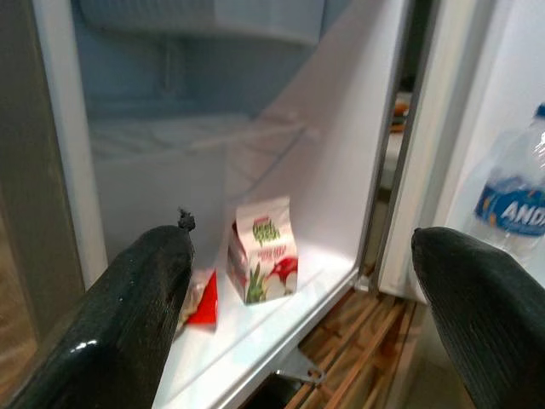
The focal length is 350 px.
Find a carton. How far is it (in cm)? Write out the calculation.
Location: (264, 249)
Opposite edges: (253, 204), (267, 300)
Size in pixels = √((267 − 253)² + (300 − 204)²) = 97 px
Physical size ≈ 11.5 cm
Distance = focal length × physical size ÷ size in pixels = 350 × 11.5 ÷ 97 = 41.5 cm
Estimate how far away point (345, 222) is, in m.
0.502
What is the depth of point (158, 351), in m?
0.074
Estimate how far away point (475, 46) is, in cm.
34.2
